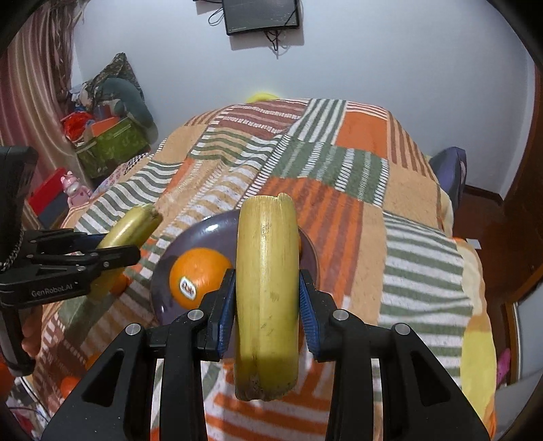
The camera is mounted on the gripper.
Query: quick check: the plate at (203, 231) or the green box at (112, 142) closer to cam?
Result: plate
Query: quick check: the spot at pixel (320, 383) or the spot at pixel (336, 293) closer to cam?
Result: spot at pixel (320, 383)
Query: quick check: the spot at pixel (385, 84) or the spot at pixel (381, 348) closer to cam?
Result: spot at pixel (381, 348)
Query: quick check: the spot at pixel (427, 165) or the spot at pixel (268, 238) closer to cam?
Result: spot at pixel (268, 238)
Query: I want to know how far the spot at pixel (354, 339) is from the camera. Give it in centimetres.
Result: 6.1
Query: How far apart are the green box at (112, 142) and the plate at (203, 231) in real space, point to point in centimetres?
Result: 137.6
